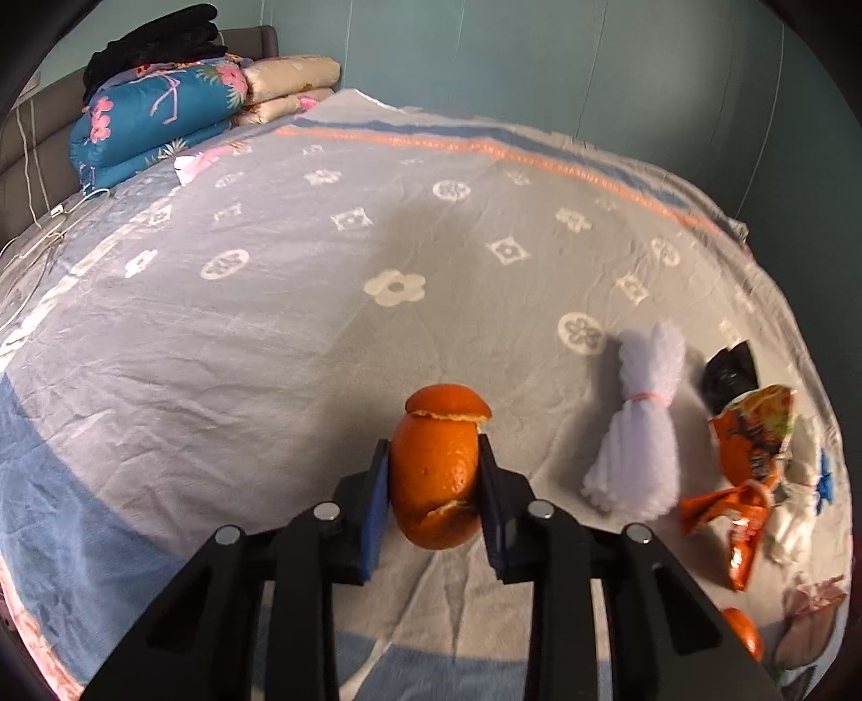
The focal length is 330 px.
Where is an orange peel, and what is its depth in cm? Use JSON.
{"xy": [437, 475], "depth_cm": 9.9}
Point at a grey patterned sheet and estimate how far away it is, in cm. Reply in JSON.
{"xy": [324, 324], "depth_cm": 21.5}
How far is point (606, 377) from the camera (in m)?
0.212
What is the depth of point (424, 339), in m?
0.216
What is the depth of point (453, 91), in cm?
115.1
